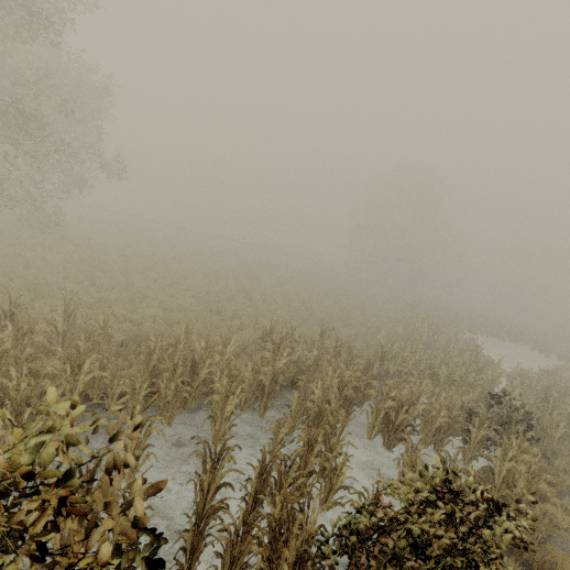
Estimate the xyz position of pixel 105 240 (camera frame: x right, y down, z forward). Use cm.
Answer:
(-1294, -316, 2673)

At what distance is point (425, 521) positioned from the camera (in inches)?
151

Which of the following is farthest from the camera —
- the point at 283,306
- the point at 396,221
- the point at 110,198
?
the point at 110,198

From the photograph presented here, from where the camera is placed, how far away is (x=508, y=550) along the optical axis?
6.44 m

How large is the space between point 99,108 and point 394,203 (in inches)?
1340

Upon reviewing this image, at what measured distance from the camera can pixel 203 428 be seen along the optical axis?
27.8 ft

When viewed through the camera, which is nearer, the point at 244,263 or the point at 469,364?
the point at 469,364

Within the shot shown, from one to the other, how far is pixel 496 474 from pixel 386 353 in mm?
7749

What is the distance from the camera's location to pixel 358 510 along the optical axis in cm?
474

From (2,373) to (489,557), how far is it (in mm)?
9168

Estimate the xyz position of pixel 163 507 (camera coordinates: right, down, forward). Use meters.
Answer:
(-2.12, 3.92, 6.11)

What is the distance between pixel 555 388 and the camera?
14.9 meters

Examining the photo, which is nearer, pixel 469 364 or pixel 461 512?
pixel 461 512

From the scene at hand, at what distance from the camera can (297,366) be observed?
39.6 ft

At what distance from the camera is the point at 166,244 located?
33532mm

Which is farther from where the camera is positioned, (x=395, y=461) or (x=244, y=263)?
(x=244, y=263)

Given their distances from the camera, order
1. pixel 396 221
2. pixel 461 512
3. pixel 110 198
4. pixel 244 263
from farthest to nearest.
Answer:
pixel 110 198
pixel 396 221
pixel 244 263
pixel 461 512

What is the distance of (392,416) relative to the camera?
30.8 ft
